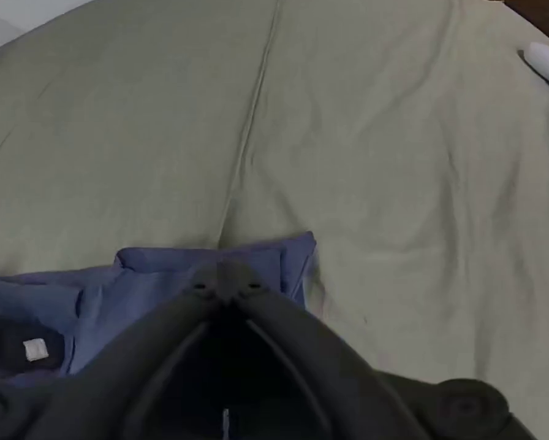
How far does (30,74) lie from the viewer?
2.153 ft

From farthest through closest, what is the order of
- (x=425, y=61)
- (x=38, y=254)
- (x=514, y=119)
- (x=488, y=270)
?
1. (x=425, y=61)
2. (x=38, y=254)
3. (x=514, y=119)
4. (x=488, y=270)

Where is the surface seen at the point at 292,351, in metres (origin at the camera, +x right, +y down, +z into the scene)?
(0.005, 0.030, 0.077)

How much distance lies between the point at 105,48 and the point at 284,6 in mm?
395

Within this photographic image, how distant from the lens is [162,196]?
37.1 cm

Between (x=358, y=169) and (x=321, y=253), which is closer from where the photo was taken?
(x=321, y=253)

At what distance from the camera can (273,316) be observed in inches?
3.46

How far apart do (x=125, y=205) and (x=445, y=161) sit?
0.347 metres

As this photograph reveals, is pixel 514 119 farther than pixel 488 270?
Yes

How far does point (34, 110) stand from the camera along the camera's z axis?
547 mm

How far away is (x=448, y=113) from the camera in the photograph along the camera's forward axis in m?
0.348

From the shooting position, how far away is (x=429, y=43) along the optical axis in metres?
0.409

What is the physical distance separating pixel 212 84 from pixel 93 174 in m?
0.208

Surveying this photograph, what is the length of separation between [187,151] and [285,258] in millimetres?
191

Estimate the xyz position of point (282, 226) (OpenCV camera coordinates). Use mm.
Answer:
(8, 6, 326)

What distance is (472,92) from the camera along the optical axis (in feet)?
1.162

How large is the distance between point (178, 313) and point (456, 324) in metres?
0.243

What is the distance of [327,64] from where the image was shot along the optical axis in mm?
429

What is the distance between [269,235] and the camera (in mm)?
324

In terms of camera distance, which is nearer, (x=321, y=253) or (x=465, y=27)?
(x=321, y=253)

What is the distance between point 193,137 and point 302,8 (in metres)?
0.316

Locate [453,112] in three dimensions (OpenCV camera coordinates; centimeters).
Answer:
(20.3, -10.6, 34.7)

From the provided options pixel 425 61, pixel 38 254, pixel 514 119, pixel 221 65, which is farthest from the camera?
pixel 221 65
